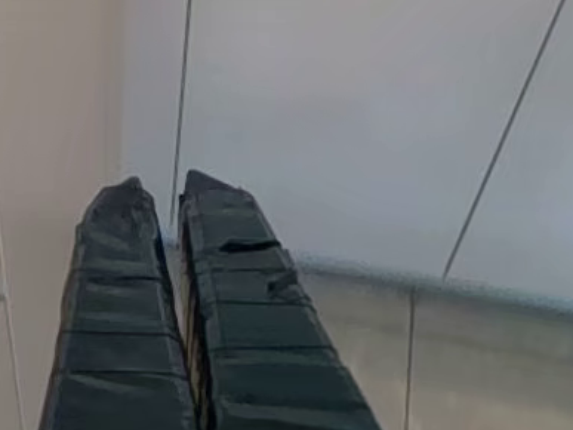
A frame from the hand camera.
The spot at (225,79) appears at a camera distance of 94.0 centimeters.
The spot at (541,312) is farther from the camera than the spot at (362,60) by 29.7 centimeters.
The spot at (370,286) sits 118.8 centimeters from the camera.
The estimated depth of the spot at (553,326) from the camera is 120.3 centimeters.
